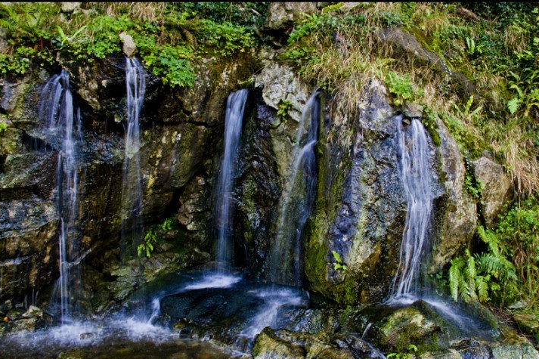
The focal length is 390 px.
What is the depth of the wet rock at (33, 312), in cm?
612.1
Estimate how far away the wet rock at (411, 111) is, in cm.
636.3
